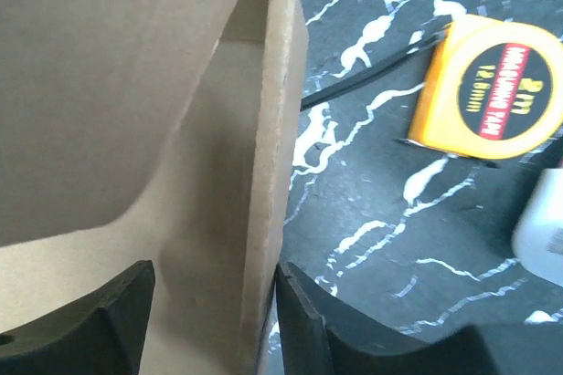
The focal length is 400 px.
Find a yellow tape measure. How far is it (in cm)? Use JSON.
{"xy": [497, 95], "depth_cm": 16.7}
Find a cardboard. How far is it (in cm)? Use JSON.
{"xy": [190, 213], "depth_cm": 16.8}
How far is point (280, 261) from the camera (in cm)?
14.2
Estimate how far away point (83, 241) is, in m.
0.183
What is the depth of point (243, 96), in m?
0.152
